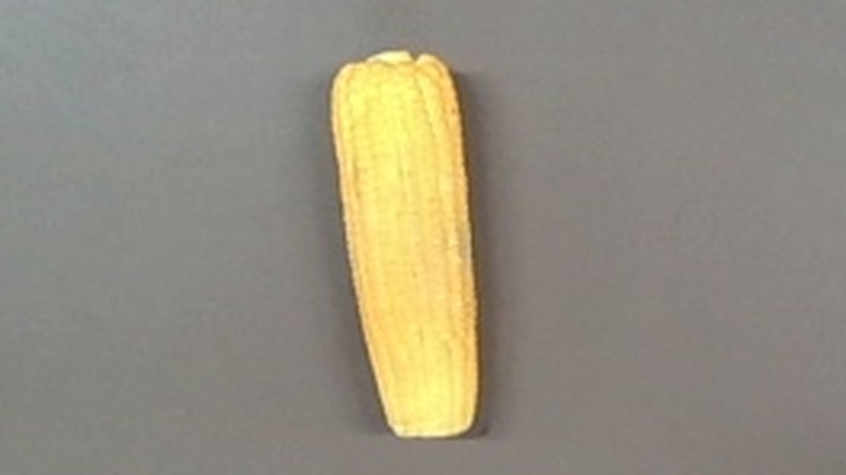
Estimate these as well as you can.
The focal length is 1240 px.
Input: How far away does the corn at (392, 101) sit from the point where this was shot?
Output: About 47.6 centimetres from the camera.
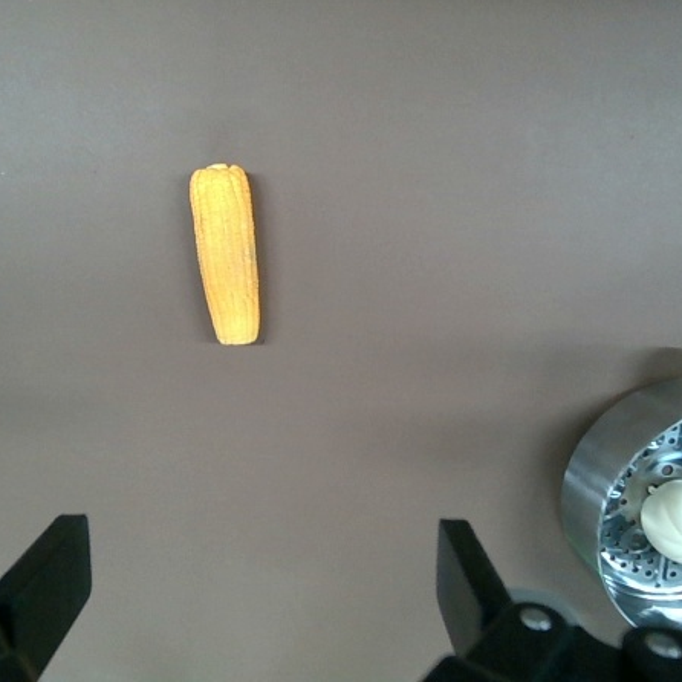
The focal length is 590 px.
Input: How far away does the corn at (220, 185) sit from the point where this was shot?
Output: About 48.4 centimetres from the camera.
